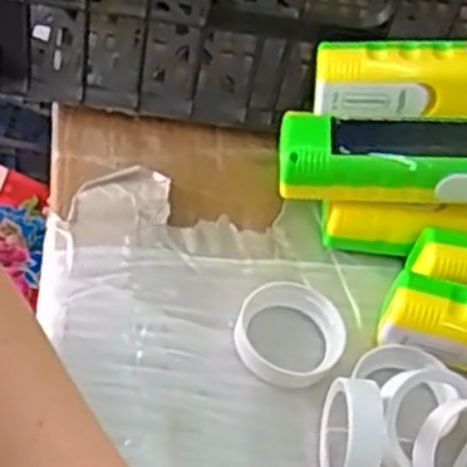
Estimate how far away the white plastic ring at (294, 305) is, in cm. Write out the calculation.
Edges: (232, 335), (346, 335)
True size ≈ 5.6 cm
Size in the image = 346 - 232 = 114 px
Focal length ≈ 870 px
Depth = focal length · true size / size in the image = 870 · 5.6 / 114 = 42.7 cm
